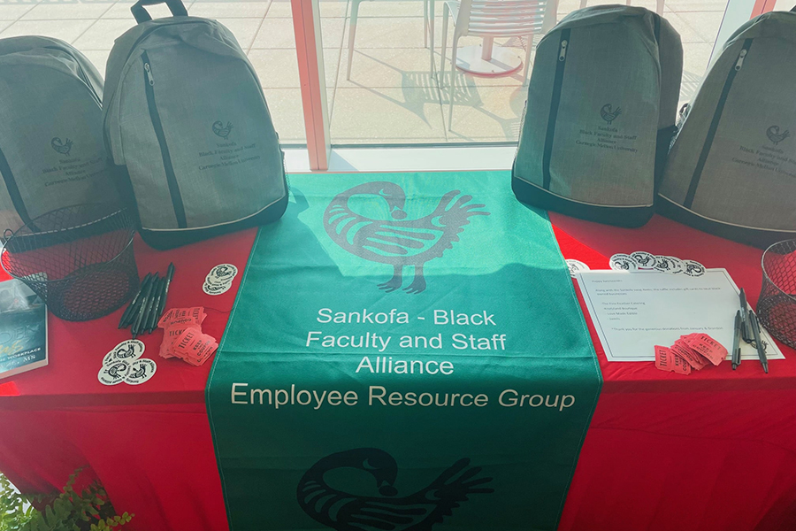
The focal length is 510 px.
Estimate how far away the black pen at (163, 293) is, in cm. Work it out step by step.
Edge pixels: (173, 264), (150, 333)
Real size across the line of sight ≈ 13.8 cm
Size in pixels = √((173 - 150)² + (333 - 264)²) = 73 px
Depth = focal length × real size / size in pixels = 510 × 13.8 / 73 = 96.4 cm
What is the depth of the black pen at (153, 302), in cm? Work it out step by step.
Edge pixels: (163, 276), (144, 333)
Real size across the line of sight ≈ 10.9 cm
Size in pixels = √((163 - 144)² + (333 - 276)²) = 60 px
Depth = focal length × real size / size in pixels = 510 × 10.9 / 60 = 92.7 cm
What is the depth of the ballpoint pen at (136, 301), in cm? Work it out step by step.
Edge pixels: (150, 272), (122, 328)
Real size across the line of sight ≈ 11.4 cm
Size in pixels = √((150 - 122)² + (328 - 272)²) = 63 px
Depth = focal length × real size / size in pixels = 510 × 11.4 / 63 = 92.3 cm
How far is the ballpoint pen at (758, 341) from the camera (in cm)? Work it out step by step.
Edge pixels: (750, 308), (766, 373)
Real size across the line of sight ≈ 11.1 cm
Size in pixels = √((766 - 750)² + (373 - 308)²) = 67 px
Depth = focal length × real size / size in pixels = 510 × 11.1 / 67 = 84.5 cm
